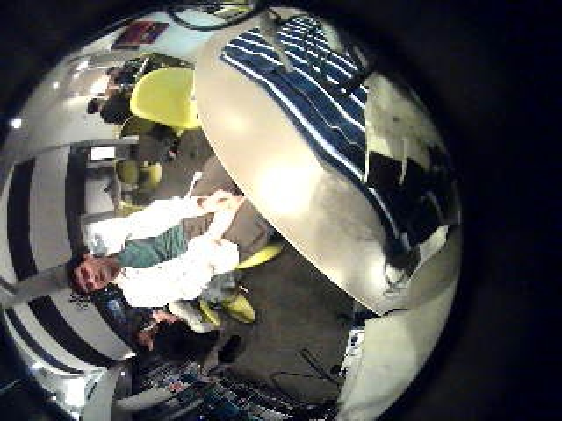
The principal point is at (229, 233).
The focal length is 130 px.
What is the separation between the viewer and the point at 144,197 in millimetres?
2784

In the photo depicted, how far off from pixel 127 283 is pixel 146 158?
3.373 meters

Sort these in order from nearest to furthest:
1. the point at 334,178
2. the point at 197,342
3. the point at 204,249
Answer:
the point at 334,178 → the point at 204,249 → the point at 197,342

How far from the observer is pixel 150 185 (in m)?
2.171

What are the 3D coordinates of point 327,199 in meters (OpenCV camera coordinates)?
(0.101, -0.035, 0.113)

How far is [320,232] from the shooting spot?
125 mm

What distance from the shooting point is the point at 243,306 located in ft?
4.232

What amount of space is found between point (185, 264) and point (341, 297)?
106.1 cm

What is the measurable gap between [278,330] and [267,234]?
1.288 meters

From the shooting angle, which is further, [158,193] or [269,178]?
[158,193]

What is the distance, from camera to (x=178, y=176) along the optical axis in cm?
175.4

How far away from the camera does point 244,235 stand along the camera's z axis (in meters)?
0.444

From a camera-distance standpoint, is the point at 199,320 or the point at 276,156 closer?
the point at 276,156

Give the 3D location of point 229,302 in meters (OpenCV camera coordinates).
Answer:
(0.002, 0.727, 1.283)

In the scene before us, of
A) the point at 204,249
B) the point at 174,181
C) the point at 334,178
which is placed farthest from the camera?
the point at 174,181

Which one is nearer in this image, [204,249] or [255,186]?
[255,186]

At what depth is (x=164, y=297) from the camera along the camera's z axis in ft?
1.694

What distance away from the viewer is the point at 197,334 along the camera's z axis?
3.039ft

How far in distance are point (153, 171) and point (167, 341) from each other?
2.610 metres

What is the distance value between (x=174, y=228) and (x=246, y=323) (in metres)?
1.516

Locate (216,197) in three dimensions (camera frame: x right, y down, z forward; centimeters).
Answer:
(-4.2, -12.7, 45.0)

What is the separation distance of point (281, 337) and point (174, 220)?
1532 mm

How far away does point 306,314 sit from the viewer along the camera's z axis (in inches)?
35.71
